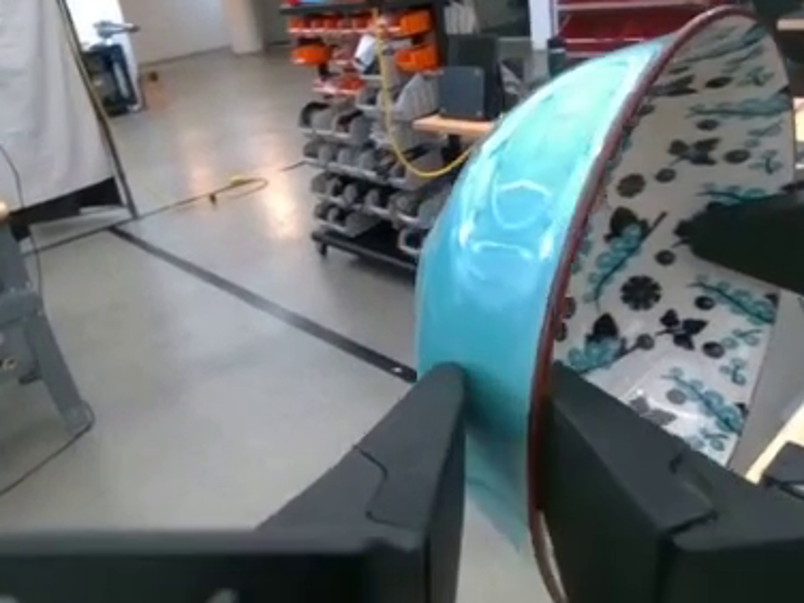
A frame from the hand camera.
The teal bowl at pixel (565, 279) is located 2.7 centimetres from the end effector's fingertips.
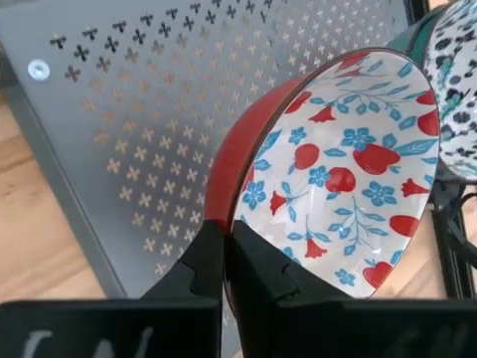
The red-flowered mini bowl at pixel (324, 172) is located 8.5 centimetres from the end effector's fingertips.
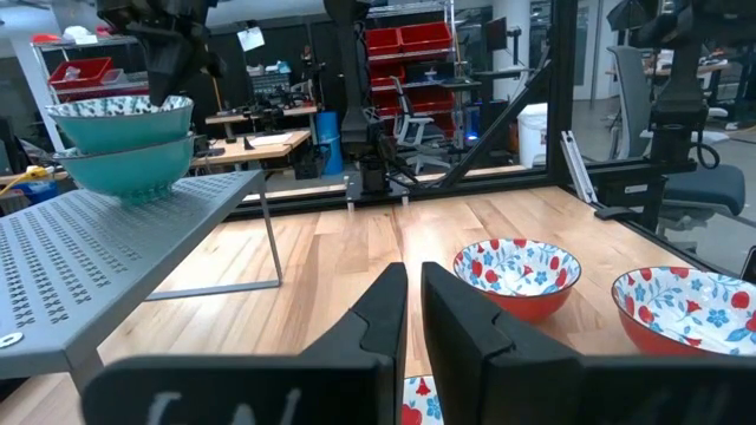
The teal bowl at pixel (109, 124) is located 32.0 centimetres from the end effector's fingertips.
